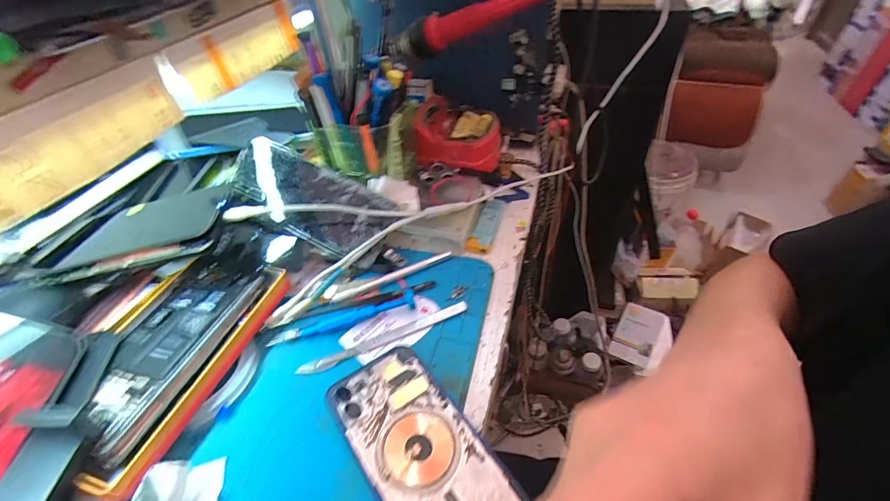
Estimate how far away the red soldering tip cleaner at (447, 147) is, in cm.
46.4
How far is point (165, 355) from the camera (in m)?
0.30
